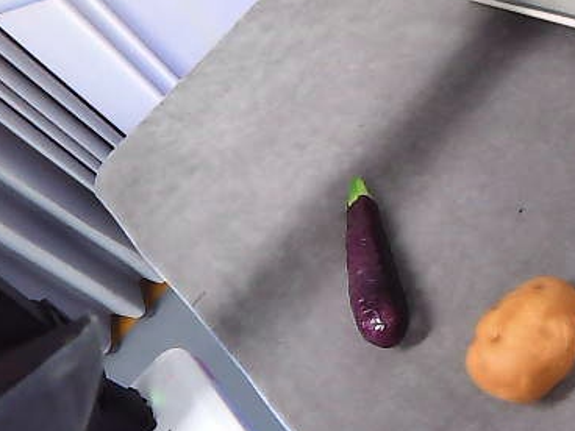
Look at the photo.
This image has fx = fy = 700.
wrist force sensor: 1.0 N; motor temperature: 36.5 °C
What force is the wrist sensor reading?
1.0 N
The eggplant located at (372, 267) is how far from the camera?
roughly 22.4 in
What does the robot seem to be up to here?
It may be about to pick up one of the food items on the table, though nothing is being held yet.
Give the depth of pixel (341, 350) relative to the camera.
roughly 23.0 in
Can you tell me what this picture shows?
A grey tabletop seen from above holds a dark purple eggplant with a green tip and a lumpy orange-brown item that looks like a potato, with pale ridged panels or folds off to the left.
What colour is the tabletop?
Grey
